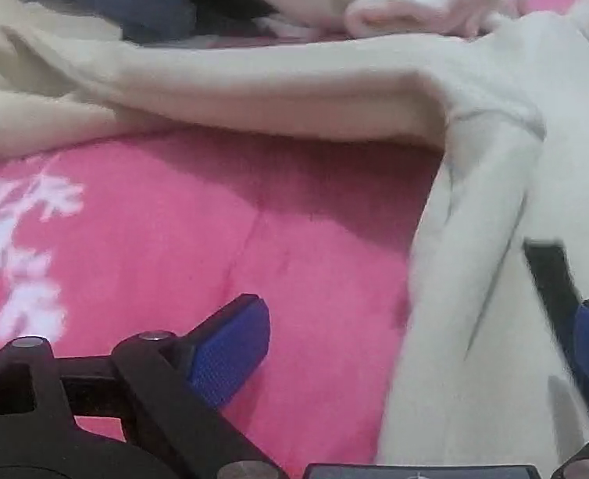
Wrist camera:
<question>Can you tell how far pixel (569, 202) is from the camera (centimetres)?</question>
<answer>22.1 cm</answer>
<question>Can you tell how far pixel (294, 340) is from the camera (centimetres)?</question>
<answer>18.3 cm</answer>
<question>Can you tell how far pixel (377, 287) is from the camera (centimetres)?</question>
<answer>20.3 cm</answer>
